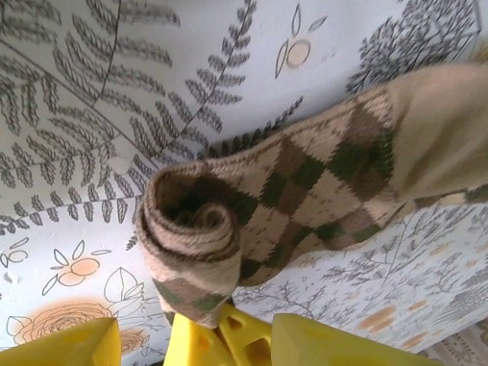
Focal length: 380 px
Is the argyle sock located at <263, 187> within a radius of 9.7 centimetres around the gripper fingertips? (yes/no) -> Yes.
